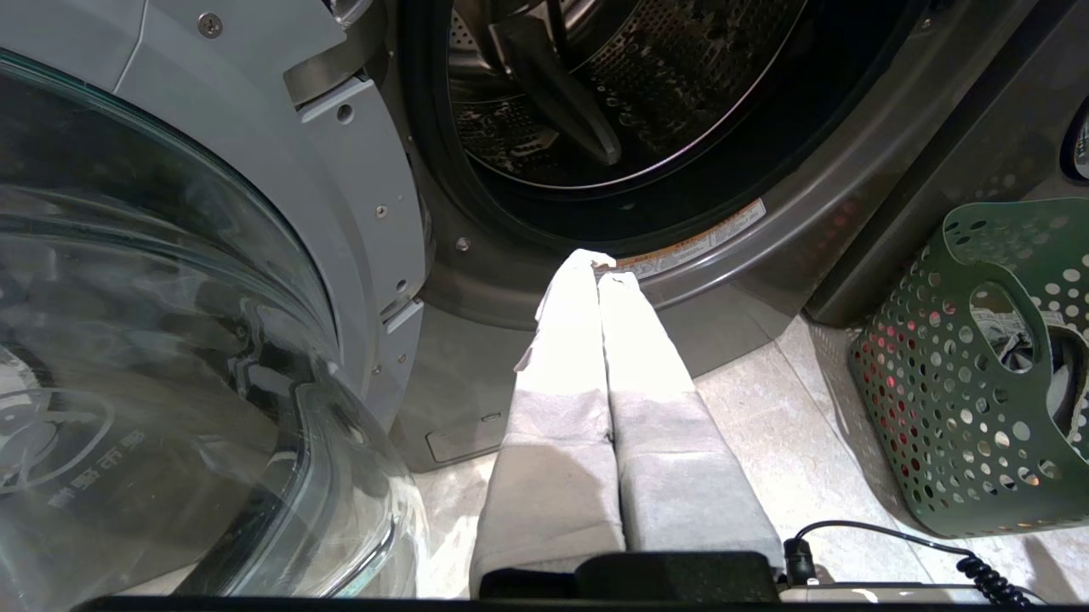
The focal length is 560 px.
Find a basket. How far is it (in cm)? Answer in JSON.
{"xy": [977, 328], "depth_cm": 61.9}
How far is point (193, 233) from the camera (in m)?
0.237
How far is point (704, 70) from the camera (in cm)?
69.1
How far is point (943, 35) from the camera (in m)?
0.504
